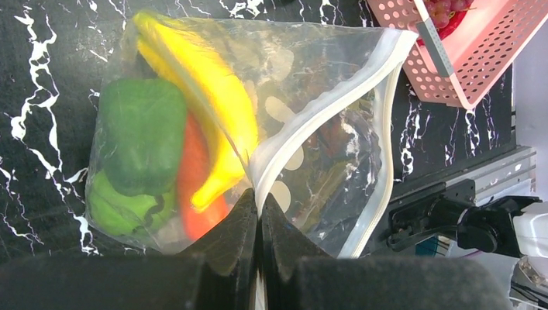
* **distant one of the spot at pixel column 451, row 142, the spot at pixel column 486, row 89:** the spot at pixel column 451, row 142
* **more distant of the spot at pixel column 466, row 153 / the spot at pixel column 156, row 15:** the spot at pixel column 466, row 153
* **the spot at pixel column 404, row 304 vs the spot at pixel column 247, row 201 closest:** the spot at pixel column 404, row 304
* **distance from camera to the spot at pixel column 223, row 233:** 3.7 in
* **d(the spot at pixel column 223, row 233, the spot at pixel column 486, row 89):** 19.1 in
